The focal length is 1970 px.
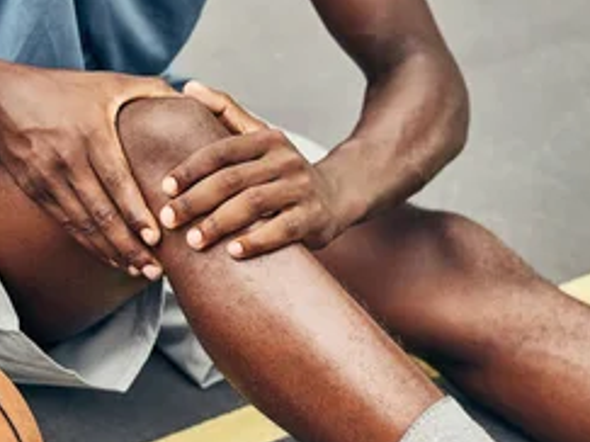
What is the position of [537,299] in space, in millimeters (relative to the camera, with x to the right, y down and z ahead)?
(408, 133, 3321)

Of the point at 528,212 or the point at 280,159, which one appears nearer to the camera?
the point at 280,159

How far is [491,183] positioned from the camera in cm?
421

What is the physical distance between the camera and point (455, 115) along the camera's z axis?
342 centimetres

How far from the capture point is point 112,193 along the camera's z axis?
2.83m

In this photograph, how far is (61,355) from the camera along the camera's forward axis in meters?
3.39

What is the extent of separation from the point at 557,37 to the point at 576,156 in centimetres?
53

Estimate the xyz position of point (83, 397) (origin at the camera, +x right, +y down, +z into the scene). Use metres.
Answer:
(-0.38, 0.32, 3.58)

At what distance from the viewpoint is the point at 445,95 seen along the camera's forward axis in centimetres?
342

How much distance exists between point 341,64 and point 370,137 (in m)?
1.39

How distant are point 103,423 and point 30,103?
0.80 m

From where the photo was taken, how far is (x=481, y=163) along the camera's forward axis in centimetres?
428

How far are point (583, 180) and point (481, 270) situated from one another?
36.9 inches

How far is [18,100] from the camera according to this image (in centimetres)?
293

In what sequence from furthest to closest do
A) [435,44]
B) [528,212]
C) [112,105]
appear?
[528,212] > [435,44] > [112,105]

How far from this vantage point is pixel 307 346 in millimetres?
2712

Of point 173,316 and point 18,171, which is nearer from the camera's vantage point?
point 18,171

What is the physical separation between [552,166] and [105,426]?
127 cm

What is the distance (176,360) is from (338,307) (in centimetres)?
95

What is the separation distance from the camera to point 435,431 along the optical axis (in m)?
2.70

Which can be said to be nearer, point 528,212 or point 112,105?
point 112,105

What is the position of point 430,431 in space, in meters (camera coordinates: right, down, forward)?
(0.19, 0.29, 2.70)

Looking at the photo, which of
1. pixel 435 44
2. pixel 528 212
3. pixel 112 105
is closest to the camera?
pixel 112 105
